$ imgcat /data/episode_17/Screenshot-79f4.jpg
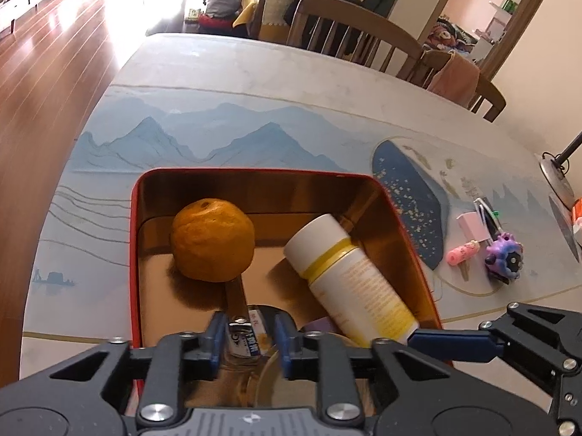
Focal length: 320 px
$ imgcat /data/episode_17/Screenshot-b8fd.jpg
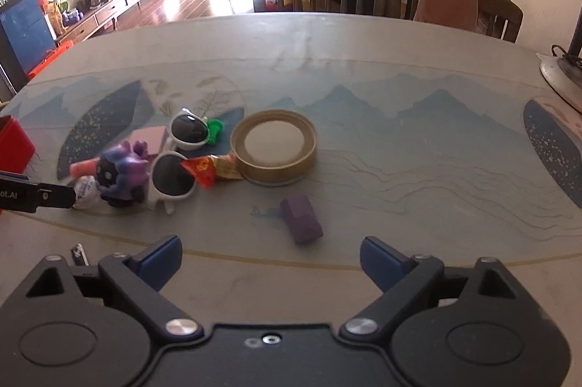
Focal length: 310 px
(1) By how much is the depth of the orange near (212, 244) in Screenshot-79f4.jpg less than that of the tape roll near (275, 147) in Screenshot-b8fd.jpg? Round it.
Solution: 0.09m
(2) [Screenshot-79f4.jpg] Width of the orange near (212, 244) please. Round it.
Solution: 0.05m
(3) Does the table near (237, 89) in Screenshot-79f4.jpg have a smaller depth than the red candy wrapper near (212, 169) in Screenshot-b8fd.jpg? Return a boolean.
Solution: false
